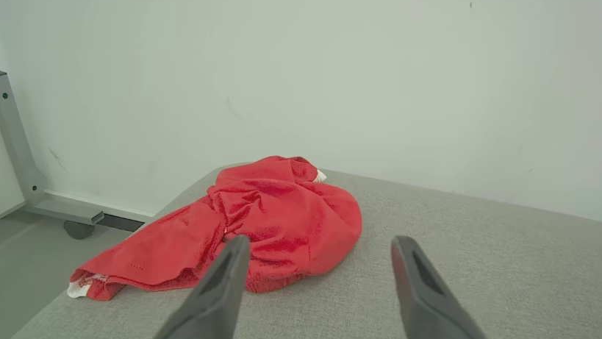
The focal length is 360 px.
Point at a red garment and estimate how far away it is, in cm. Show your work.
Location: (266, 204)
Opposite edges: (71, 278), (355, 200)
Span in pixels = √((355 - 71)² + (278 - 200)²) = 295 px
True span ≈ 26.2 cm
Distance from the camera = focal length · true span / span in pixels = 360 · 26.2 / 295 = 32.0 cm
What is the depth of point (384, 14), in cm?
56.5
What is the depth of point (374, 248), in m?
0.350
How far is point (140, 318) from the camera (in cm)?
27.4
